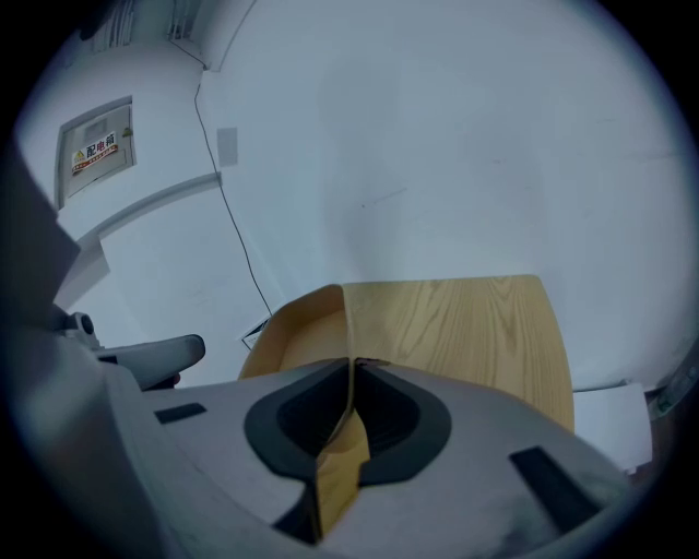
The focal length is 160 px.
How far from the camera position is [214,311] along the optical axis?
25.32 inches

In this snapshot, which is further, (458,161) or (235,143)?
(235,143)

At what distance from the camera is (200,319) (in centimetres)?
59.3

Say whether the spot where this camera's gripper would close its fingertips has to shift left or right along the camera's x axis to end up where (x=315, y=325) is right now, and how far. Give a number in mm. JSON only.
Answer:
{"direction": "left", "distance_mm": 37}

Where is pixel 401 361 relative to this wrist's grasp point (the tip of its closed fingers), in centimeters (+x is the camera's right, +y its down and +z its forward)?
(9.3, 8.8, 14.6)

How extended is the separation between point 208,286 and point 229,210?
1.296ft

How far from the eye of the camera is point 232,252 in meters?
0.710

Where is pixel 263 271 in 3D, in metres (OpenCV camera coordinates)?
(-0.464, -0.036, 0.825)

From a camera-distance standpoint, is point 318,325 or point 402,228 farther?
point 402,228

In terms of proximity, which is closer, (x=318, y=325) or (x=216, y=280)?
(x=318, y=325)

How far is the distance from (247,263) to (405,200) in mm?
783

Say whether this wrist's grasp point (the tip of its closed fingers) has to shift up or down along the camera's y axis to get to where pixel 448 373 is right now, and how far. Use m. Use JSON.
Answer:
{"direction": "down", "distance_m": 0.086}

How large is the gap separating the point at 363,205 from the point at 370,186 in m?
0.059

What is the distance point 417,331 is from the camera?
295mm

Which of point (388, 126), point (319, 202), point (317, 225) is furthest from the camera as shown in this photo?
point (317, 225)

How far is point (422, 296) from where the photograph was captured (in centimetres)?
38.1

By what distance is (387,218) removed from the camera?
0.407 meters

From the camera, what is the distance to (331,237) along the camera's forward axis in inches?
21.91

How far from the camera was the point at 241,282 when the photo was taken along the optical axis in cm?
74.4

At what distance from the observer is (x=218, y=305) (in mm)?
661

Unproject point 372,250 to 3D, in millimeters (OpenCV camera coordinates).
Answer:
(69, -83, 487)

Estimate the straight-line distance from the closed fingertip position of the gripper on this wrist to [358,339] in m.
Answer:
0.253

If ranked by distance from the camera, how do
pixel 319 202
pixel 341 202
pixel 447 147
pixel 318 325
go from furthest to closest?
pixel 319 202 > pixel 341 202 > pixel 447 147 > pixel 318 325

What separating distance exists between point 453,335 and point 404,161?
1.195 feet

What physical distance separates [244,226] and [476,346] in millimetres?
996

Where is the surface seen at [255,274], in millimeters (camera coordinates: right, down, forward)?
(-498, -18, 793)

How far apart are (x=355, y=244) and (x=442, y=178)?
0.998 ft
